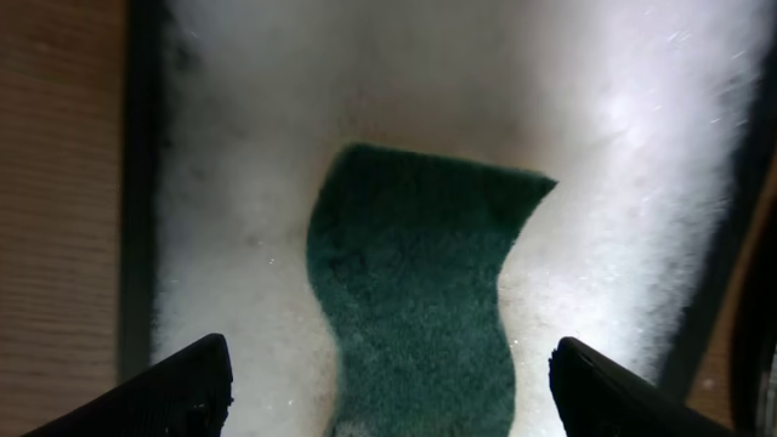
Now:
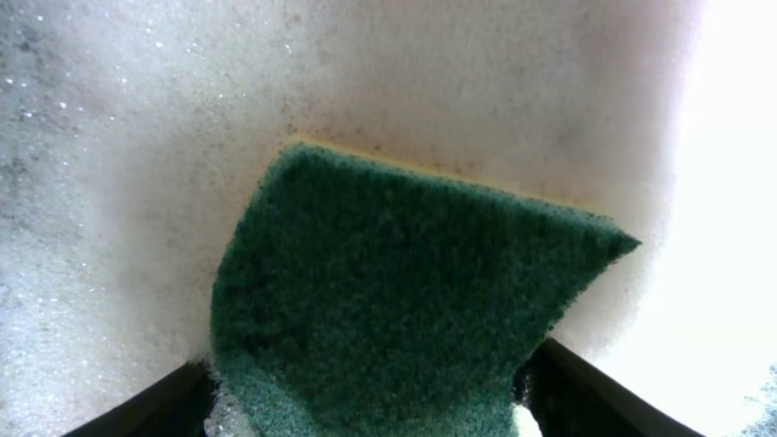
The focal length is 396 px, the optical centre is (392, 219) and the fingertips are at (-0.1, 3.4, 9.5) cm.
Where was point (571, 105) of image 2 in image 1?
[508, 108]
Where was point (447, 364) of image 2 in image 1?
[451, 269]
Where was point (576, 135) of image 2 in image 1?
[514, 126]
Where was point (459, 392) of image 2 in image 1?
[461, 290]
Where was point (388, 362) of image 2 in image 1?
[415, 268]
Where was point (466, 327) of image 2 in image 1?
[460, 244]
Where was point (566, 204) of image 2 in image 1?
[514, 168]
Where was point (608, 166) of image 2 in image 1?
[537, 142]
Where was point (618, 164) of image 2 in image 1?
[543, 140]
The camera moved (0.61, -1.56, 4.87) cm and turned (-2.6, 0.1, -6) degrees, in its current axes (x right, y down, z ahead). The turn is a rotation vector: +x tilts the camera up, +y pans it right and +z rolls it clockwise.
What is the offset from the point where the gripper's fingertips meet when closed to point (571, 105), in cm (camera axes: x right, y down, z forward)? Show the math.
Match in image 1: (508, 108)
Lens distortion: small
With the camera's turn undone = (508, 108) rotated by (2.6, -0.1, 6) degrees = (521, 101)
Shift in x = 521 - 571 = -50 px
Pixels from centre = 521 - 392 = 129 px
Depth = (focal length * move right - pixels from centre * move ahead) / shift = (396 * 0.61 - 129 * 4.87) / (-50) = (241.56 - 628.23) / (-50) = -386.67 / (-50) = 7.7 cm
Right of the camera = (x - centre x) * depth / focal length = (571 - 392) * 7.7 / 396 = 3.5 cm
Down from the camera = (y - centre y) * depth / focal length = (105 - 219) * 7.7 / 396 = -2.2 cm
Offset = (right, down, depth) - fingertips = (3.5, -2.2, 7.7) - (-0.1, 3.4, 9.5) = (3.6, -5.6, -1.8) cm
Between the fingers? no
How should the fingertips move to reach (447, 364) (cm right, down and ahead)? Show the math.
Match in image 1: (451, 269)
Lens distortion: small
With the camera's turn undone = (451, 269) rotated by (2.6, -0.1, 6) degrees = (445, 257)
Shift in y = 257 - 364 = -107 px
Pixels from centre = 257 - 219 = 38 px
Depth = (focal length * move down - pixels from centre * move ahead) / shift = (396 * (-1.56) - 38 * 4.87) / (-107) = (-617.76 - 185.06) / (-107) = -802.82 / (-107) = 7.5 cm
Right of the camera = (x - centre x) * depth / focal length = (447 - 392) * 7.5 / 396 = 1.0 cm
Down from the camera = (y - centre y) * depth / focal length = (364 - 219) * 7.5 / 396 = 2.7 cm
Offset = (right, down, depth) - fingertips = (1.0, 2.7, 7.5) - (-0.1, 3.4, 9.5) = (1.1, -0.7, -2.0) cm
Between the fingers? maybe
